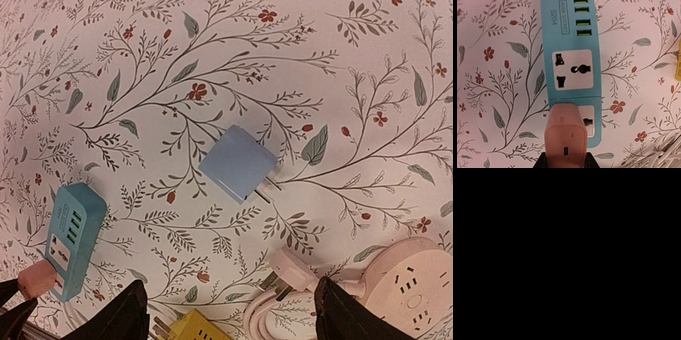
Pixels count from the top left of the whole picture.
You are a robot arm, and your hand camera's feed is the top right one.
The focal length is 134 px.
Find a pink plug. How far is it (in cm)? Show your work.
Location: (566, 142)
Endpoints: (544, 137), (587, 137)
Apparent span = 587 - 544 = 43 px
True span ≈ 2.7 cm
Distance = focal length * true span / apparent span = 134 * 2.7 / 43 = 8.4 cm
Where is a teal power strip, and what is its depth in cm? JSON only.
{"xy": [571, 56], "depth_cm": 11.1}
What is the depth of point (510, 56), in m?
0.142
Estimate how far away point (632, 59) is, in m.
0.139
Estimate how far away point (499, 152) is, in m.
0.170
